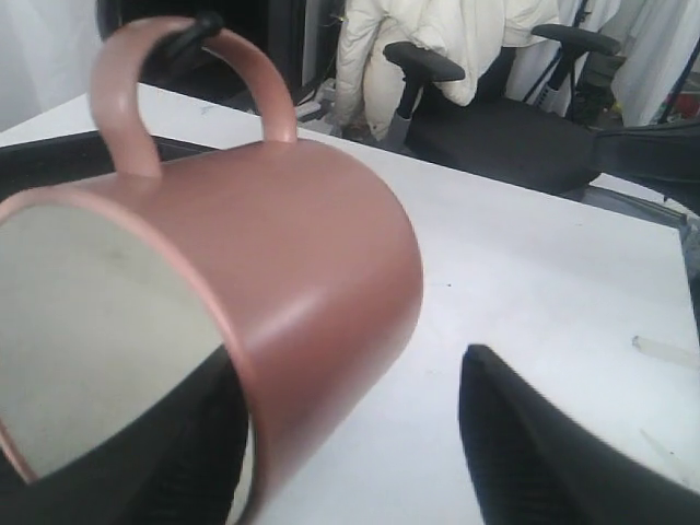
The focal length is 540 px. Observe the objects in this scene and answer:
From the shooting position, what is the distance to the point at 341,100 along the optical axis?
154.8cm

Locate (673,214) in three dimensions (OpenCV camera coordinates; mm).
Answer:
(779, -56, 1307)

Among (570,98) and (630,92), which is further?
(630,92)

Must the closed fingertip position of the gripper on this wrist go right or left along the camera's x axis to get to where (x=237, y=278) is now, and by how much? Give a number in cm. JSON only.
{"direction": "left", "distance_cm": 2.4}

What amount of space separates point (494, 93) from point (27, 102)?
1325 mm

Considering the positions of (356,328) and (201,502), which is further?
(356,328)

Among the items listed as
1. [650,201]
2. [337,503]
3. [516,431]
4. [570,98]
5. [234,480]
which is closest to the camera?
[516,431]

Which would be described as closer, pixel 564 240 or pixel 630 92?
pixel 564 240

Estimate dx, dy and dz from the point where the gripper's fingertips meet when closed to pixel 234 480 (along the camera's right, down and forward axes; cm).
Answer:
(-2.4, 1.5, -1.4)

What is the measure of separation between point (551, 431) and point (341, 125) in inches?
64.40

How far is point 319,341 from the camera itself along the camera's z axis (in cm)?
11.7

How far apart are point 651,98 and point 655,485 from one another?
2378mm

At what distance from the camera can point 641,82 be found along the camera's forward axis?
2.168 meters

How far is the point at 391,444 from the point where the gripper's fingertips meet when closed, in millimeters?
256

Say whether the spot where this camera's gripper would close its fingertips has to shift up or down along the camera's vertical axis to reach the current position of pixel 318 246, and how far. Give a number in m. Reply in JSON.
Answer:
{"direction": "up", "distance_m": 0.030}

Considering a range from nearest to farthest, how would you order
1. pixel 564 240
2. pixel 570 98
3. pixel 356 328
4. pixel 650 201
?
pixel 356 328
pixel 564 240
pixel 650 201
pixel 570 98

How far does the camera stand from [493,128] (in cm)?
146.7

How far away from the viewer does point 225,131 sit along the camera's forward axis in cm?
67.0

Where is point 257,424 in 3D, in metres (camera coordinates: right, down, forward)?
(-0.018, 0.036, 0.104)

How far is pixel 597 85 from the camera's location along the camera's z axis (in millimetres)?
2501

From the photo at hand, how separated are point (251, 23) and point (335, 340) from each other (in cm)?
227.1

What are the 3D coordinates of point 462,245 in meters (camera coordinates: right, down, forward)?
(0.112, 0.007, 0.534)

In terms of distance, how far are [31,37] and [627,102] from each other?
2.260m

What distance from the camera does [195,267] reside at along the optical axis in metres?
0.101

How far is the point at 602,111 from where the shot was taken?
2.485m

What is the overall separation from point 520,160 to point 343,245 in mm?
1281

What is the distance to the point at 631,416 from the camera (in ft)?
1.277
